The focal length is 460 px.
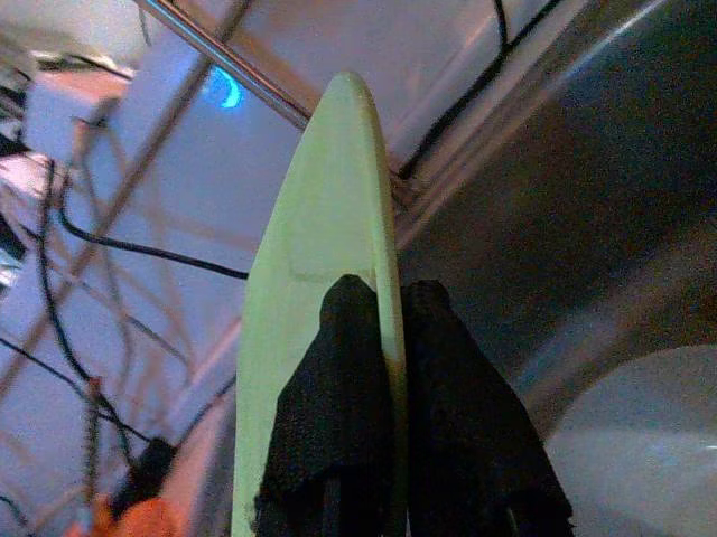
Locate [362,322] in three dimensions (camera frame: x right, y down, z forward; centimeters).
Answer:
(0.1, 1.0, 7.6)

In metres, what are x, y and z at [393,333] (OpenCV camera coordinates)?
(0.006, 0.011, 0.072)

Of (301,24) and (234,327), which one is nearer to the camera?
(301,24)

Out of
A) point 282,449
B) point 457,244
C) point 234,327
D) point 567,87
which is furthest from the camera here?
point 234,327

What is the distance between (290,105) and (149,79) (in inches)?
4.79

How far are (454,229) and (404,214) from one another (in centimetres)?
4.6

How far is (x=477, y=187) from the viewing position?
0.335 metres

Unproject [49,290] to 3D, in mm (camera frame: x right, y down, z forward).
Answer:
(-283, 23, 417)

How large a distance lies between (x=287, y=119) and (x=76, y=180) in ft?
0.658

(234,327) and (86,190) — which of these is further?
(234,327)

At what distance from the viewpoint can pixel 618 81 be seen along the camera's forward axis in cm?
28.5

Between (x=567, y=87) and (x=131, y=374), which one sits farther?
(x=131, y=374)

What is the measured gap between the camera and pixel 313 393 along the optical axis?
0.214 ft

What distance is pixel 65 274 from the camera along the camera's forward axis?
422mm

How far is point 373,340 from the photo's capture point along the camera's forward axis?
7.3 centimetres

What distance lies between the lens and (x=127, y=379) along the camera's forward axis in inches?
18.79

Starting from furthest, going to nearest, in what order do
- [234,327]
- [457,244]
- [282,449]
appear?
[234,327], [457,244], [282,449]

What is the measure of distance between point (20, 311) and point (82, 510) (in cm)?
20.5

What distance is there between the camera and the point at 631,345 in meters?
0.349

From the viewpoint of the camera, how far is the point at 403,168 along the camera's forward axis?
0.406m

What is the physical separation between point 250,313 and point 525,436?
0.740 ft

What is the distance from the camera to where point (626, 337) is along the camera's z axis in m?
0.353
